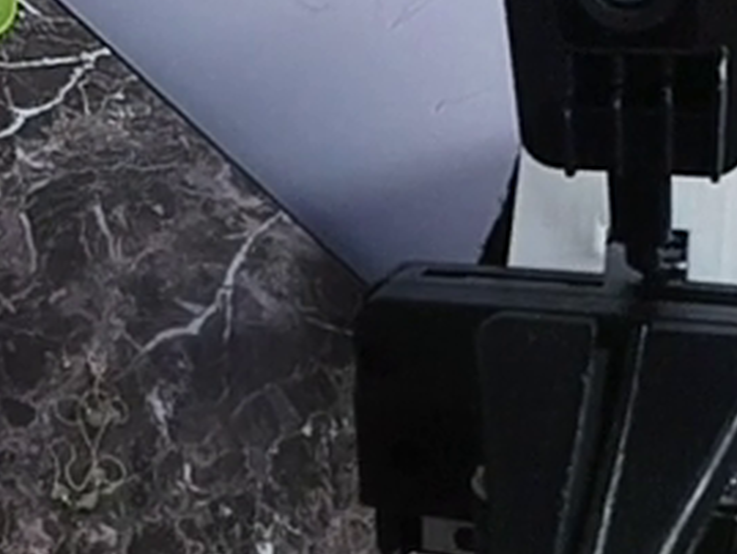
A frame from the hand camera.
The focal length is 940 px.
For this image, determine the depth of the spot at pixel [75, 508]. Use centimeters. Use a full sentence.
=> The distance between the lens and the spot at pixel [75, 508] is 38.4 centimeters.
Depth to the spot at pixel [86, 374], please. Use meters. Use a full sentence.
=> In this image, the depth of the spot at pixel [86, 374] is roughly 0.440 meters.
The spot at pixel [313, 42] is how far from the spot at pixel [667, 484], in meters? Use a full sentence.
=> In the real scene, the spot at pixel [667, 484] and the spot at pixel [313, 42] are separated by 0.609 meters, point to point.
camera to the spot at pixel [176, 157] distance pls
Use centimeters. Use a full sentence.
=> Relative to the camera, the spot at pixel [176, 157] sits at a depth of 61.2 centimeters.
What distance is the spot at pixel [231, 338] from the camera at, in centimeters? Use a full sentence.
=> In this image, the depth of the spot at pixel [231, 338] is roughly 52.8 centimeters.
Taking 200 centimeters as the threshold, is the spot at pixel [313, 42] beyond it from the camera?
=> No.
